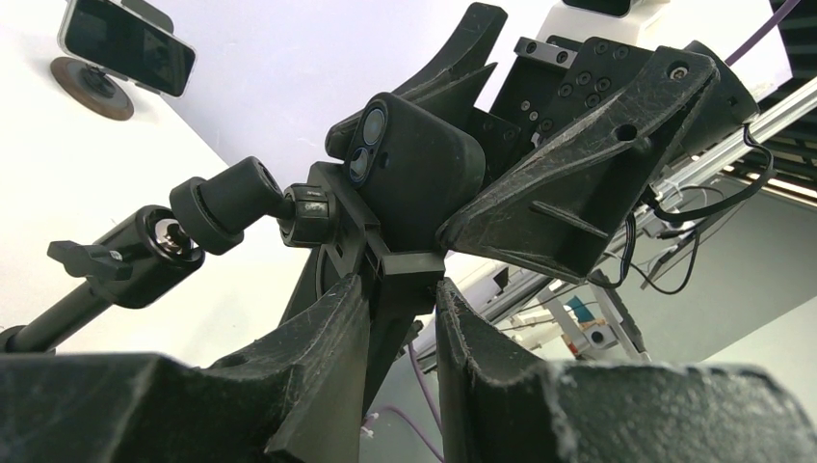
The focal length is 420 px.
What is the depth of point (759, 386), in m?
0.033
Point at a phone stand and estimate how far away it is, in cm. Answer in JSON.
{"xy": [83, 81], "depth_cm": 50.7}
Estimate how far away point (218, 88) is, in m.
0.696
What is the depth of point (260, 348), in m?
0.082
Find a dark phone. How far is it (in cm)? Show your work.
Pixel: (415, 159)
Endpoints: (380, 222), (439, 119)
Span in pixels = √((439 − 380)² + (222 − 119)²) = 119 px
Real span ≈ 4.6 cm
Distance = focal length × real span ÷ span in pixels = 420 × 4.6 ÷ 119 = 16.2 cm
